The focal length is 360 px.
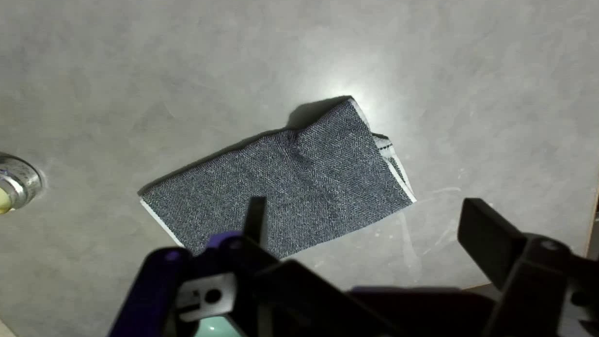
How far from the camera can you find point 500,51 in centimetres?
54.0

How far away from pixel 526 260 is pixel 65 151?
628 millimetres

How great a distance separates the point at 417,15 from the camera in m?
0.508

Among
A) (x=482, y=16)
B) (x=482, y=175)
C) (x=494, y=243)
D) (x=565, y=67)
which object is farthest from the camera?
(x=482, y=175)

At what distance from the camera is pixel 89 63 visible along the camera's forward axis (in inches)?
19.61

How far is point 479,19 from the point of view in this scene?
516 millimetres

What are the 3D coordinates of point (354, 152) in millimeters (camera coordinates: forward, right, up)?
(557, 86, 25)

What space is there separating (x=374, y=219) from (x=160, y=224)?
385 millimetres

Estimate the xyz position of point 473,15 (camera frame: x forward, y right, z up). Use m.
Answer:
(0.514, 0.251, 0.221)

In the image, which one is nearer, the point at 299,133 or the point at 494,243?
the point at 494,243

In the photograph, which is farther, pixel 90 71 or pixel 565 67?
pixel 565 67

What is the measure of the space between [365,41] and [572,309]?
0.464m

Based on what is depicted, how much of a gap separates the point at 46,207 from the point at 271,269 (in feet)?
2.165

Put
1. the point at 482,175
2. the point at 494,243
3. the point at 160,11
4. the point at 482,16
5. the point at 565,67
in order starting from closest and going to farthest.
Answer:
the point at 494,243 → the point at 160,11 → the point at 482,16 → the point at 565,67 → the point at 482,175

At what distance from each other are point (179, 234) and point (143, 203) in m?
0.083

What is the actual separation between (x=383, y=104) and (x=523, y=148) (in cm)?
27.3

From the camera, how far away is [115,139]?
554mm

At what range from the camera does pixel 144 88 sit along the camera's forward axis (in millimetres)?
519

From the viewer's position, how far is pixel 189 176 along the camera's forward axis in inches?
22.91

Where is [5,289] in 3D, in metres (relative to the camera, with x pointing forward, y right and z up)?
(0.680, -0.559, -0.231)

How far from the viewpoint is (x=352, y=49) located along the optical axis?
523mm

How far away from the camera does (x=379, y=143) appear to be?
0.574 m

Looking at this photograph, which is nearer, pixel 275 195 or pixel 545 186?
pixel 275 195
